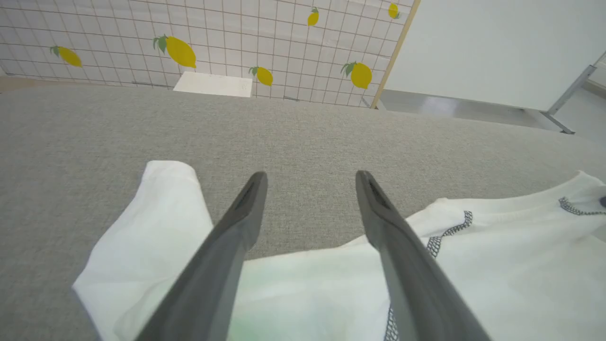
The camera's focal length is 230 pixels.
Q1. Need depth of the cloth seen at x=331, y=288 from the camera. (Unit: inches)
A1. 5.4 inches

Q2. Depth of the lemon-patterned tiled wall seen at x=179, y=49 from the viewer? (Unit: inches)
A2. 27.5 inches

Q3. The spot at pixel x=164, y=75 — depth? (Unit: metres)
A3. 0.750 metres

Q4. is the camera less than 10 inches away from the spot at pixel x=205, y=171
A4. yes

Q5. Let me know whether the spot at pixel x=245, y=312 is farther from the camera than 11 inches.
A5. no

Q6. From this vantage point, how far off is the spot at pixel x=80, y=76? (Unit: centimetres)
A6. 72.6 centimetres

